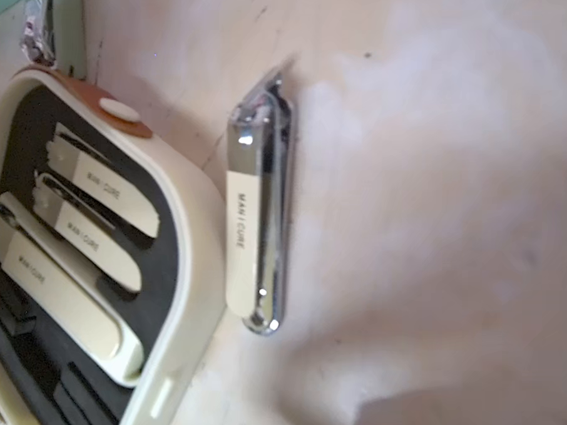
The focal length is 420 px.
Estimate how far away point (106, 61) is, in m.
0.144
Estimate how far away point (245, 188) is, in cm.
10.4
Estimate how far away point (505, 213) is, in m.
0.083
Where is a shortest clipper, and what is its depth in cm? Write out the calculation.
Pixel: (263, 118)
Endpoints: (226, 201), (287, 201)
Apparent size = 287 - 226 = 61 px
Actual size: about 1.5 cm
Distance = focal length * actual size / apparent size = 420 * 1.5 / 61 = 10.3 cm
